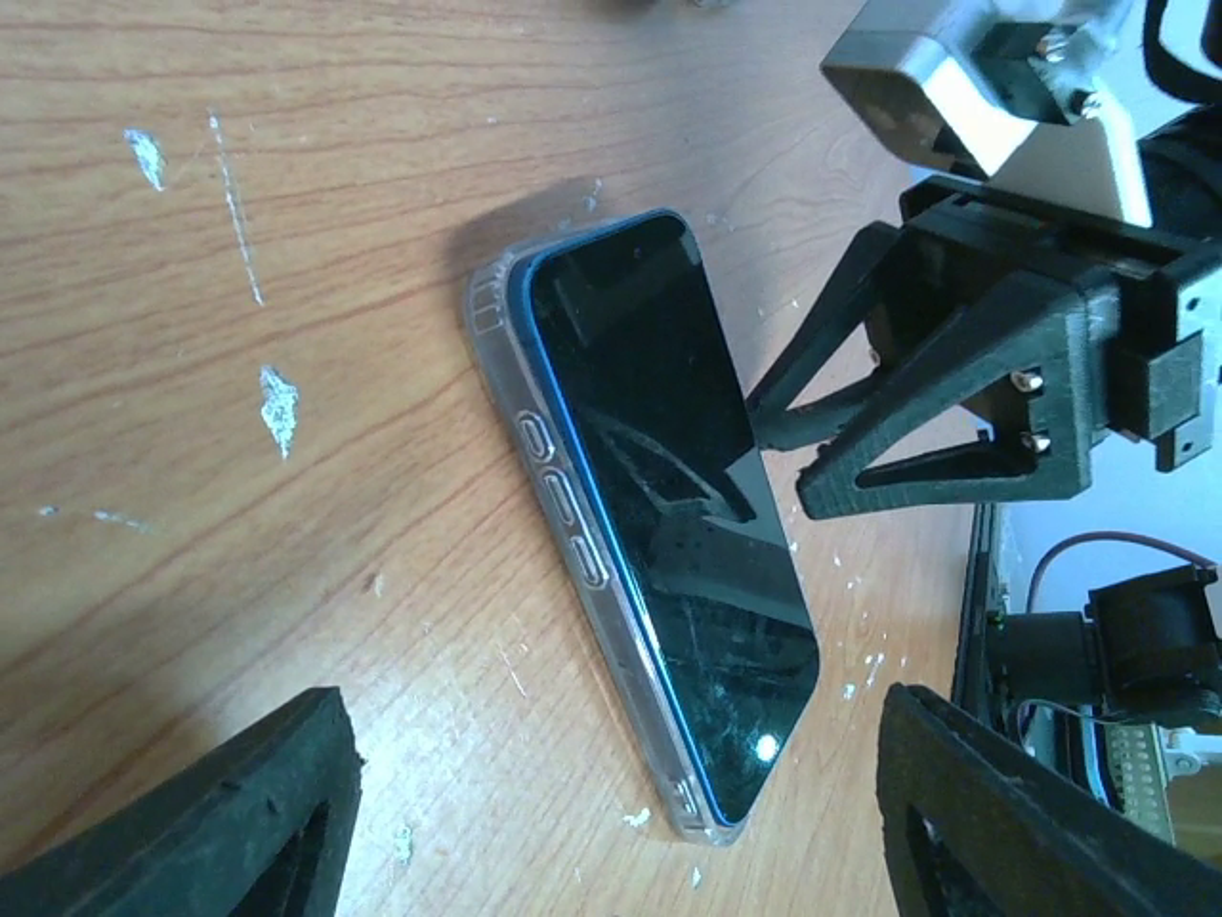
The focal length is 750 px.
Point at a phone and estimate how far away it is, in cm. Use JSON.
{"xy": [596, 325], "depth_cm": 16.1}
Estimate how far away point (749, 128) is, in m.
0.318
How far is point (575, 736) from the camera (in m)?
0.157
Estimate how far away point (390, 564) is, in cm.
12.5
